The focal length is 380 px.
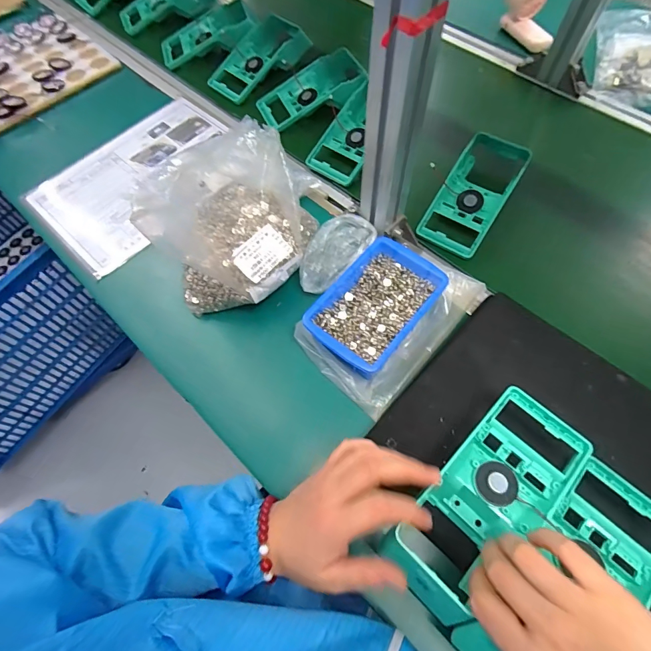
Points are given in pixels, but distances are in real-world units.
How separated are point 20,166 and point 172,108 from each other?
26.0 centimetres

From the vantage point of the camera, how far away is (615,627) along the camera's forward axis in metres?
0.219

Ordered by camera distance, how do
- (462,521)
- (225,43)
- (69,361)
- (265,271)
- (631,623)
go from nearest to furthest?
(631,623) → (462,521) → (265,271) → (225,43) → (69,361)

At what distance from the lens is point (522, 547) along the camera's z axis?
0.252m

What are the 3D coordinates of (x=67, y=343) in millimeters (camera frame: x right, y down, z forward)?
(-631, 43, 939)

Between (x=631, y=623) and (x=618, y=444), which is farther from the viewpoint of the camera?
(x=618, y=444)

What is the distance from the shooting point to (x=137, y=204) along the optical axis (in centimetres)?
34.6

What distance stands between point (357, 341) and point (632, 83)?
0.631m

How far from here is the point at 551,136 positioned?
66.3 centimetres

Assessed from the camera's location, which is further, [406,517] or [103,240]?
[103,240]

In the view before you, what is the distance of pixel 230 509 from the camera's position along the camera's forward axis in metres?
0.335

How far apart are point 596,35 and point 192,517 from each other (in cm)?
95.5

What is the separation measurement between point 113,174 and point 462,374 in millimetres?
573

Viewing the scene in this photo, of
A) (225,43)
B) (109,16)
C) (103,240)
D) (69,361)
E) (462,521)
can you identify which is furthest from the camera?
(69,361)

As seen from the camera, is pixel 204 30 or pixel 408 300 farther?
pixel 204 30

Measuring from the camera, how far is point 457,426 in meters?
0.375

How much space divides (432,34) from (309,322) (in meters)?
0.267

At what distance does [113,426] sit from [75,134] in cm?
87.1

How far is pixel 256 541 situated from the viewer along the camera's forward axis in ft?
1.064

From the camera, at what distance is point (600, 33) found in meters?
0.670

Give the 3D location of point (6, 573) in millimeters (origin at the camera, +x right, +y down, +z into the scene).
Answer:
(-211, 164, 255)

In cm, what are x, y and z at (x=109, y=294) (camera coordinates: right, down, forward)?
(-27.8, -4.0, 49.6)

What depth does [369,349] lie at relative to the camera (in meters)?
0.415
